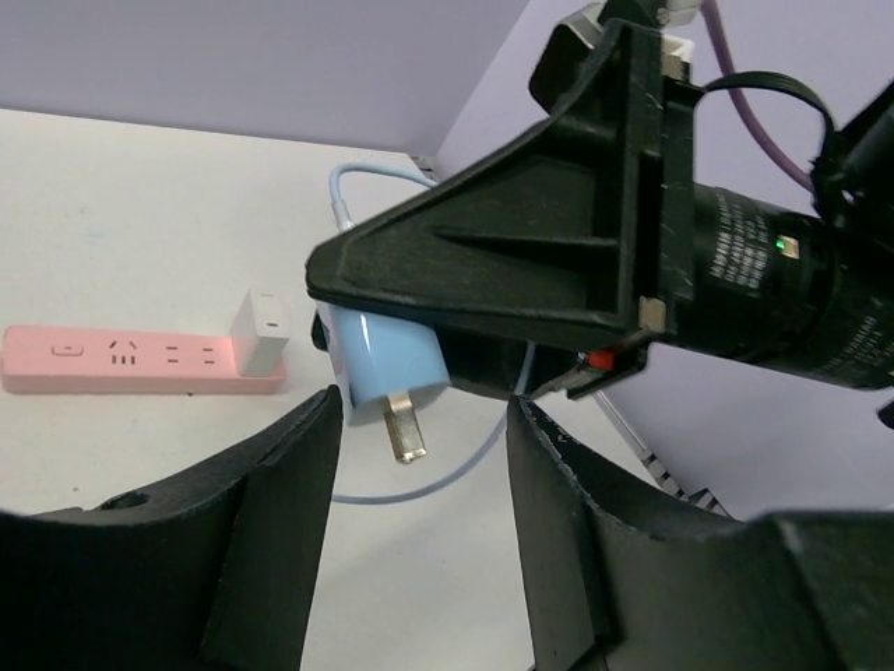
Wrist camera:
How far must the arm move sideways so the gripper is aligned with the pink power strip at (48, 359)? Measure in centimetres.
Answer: left by 28.2 cm
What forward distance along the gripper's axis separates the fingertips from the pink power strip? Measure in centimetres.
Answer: 15.1 cm
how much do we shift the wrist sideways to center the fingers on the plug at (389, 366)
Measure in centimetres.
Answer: left by 0.8 cm
